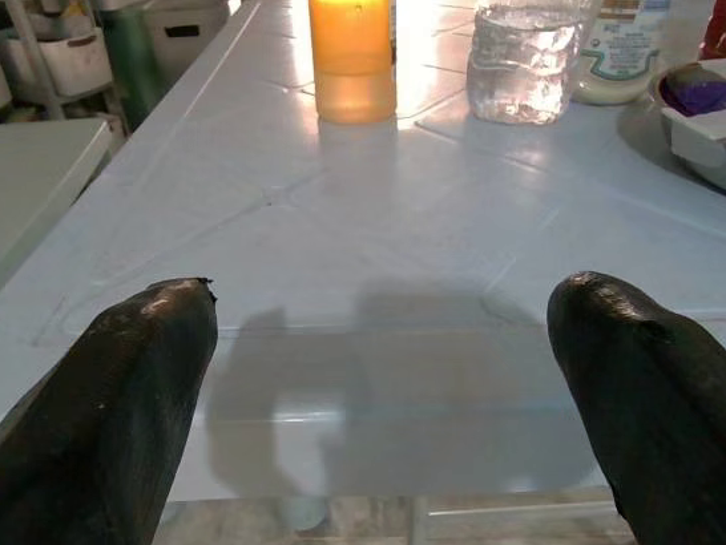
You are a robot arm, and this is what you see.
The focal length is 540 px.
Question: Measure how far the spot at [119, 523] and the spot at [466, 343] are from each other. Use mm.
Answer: 124 millimeters

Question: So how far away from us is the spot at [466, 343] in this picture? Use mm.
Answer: 171 millimeters

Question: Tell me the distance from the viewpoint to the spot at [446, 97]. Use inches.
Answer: 14.7 inches

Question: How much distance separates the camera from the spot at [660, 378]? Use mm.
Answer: 70 millimeters

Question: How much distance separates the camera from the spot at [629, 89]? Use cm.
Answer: 34.1 centimeters

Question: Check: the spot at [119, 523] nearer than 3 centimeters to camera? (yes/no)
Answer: no

